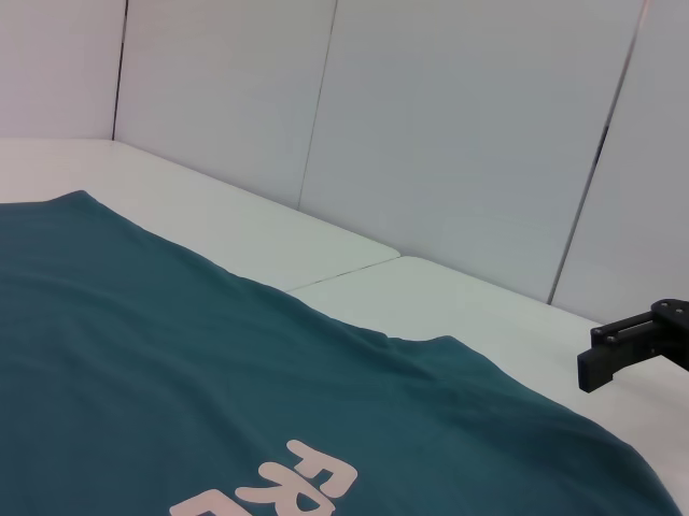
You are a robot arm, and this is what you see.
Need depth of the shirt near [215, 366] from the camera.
46.8 cm from the camera.

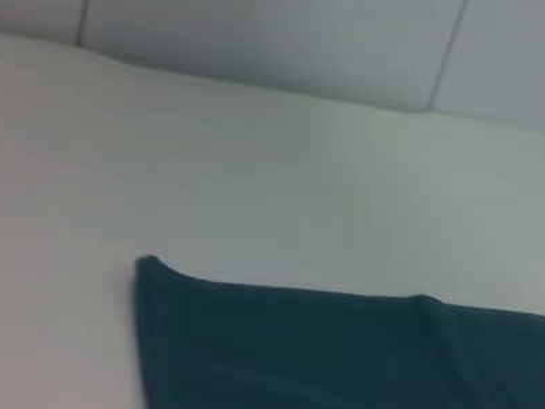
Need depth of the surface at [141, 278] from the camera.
46.7 cm from the camera.

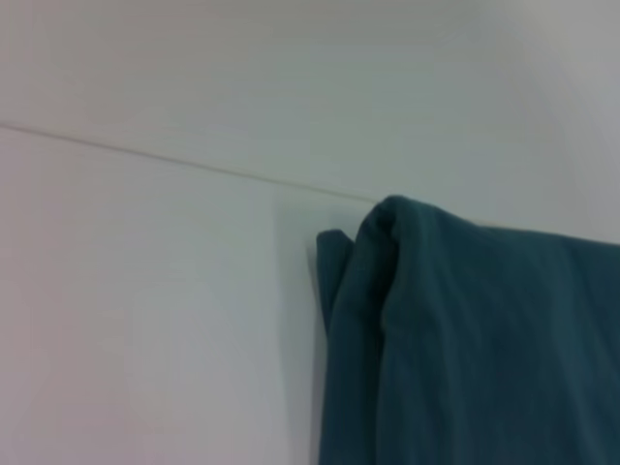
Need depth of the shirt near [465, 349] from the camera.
28.1 cm from the camera.

